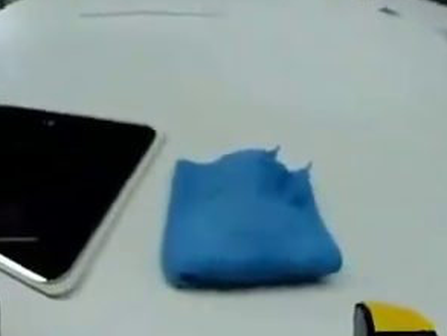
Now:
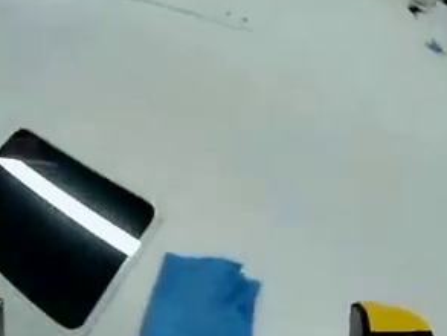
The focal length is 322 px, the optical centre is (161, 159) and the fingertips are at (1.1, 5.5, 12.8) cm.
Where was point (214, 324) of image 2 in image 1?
[266, 224]
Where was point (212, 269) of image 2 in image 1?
[239, 163]
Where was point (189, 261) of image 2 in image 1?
[206, 165]
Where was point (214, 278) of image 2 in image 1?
[245, 171]
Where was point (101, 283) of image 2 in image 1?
[95, 213]
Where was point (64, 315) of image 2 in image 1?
[45, 262]
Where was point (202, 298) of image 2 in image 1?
[237, 196]
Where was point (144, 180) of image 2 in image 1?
[140, 118]
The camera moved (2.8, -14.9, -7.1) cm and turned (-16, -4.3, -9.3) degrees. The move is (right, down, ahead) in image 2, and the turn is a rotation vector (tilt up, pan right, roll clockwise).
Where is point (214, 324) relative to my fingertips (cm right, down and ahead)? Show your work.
Same point in image 1: (266, 224)
Lens distortion: too large to triangulate
Estimated depth ≈ 25.4 cm
Right of the camera ≈ 4.7 cm
Down from the camera ≈ 14.5 cm
Offset = (right, down, depth) - fingertips = (4.7, 14.5, 25.4) - (1.1, 5.5, 12.8) = (3.6, 9.0, 12.6) cm
Between the fingers? no
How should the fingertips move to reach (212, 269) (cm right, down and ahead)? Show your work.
Same point in image 1: (239, 163)
Lens distortion: small
With the camera's turn undone = (239, 163) rotated by (16, 4.3, 9.3) degrees = (274, 86)
Shift in y = 86 - 269 = -183 px
Pixels from centre = 86 - 159 = -73 px
Depth = (focal length × move down - pixels from centre × move ahead) / shift = (322 × (-14.9) - (-73) × (-7.1)) / (-183) = (-4797.8 - 518.3) / (-183) = -5316.1 / (-183) = 29.0 cm
Right of the camera ≈ 4.9 cm
Down from the camera ≈ 10.4 cm
Offset = (right, down, depth) - fingertips = (4.9, 10.4, 29.0) - (1.1, 5.5, 12.8) = (3.8, 4.9, 16.2) cm
Between the fingers? no
